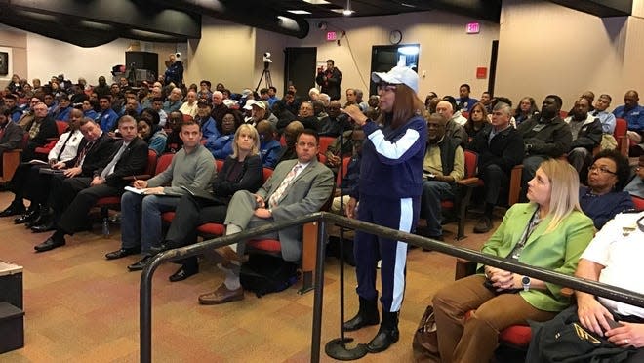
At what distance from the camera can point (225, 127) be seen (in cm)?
609

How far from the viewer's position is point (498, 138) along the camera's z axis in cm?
521

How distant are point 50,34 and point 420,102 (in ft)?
55.9

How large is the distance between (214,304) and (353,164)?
164 centimetres

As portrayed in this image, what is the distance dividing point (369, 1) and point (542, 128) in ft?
18.7

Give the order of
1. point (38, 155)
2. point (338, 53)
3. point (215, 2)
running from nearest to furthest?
1. point (38, 155)
2. point (215, 2)
3. point (338, 53)

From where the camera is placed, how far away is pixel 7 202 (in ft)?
19.2

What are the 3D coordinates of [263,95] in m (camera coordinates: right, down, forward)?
(-1.18, -1.75, 11.10)

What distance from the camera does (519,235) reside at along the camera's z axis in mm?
2514

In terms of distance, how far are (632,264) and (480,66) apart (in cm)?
939

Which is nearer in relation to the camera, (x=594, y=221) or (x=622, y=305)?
(x=622, y=305)

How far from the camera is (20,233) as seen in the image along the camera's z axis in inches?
187

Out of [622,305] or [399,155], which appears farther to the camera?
[399,155]

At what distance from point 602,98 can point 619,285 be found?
6679 millimetres

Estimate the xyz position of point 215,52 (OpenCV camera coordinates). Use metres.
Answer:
(-2.79, -3.37, 14.30)

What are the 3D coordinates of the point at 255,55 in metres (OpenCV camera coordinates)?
(-1.66, -3.13, 13.59)

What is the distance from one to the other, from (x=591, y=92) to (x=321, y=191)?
22.2 ft

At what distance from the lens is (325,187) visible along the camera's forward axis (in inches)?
142

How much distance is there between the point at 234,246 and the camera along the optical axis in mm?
2771

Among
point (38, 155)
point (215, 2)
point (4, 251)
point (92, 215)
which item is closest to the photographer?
point (4, 251)

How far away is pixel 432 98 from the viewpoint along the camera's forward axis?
793 centimetres

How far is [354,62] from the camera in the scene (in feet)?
42.3

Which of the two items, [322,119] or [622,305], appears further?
[322,119]
